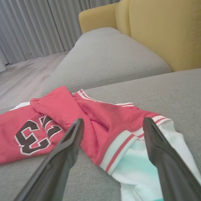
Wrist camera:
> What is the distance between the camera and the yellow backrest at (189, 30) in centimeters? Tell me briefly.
The yellow backrest at (189, 30) sits about 47.3cm away.
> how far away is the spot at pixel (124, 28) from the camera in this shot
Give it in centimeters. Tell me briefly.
Somewhere near 165.6cm.
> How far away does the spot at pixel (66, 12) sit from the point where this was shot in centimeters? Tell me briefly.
Close to 326.8cm.
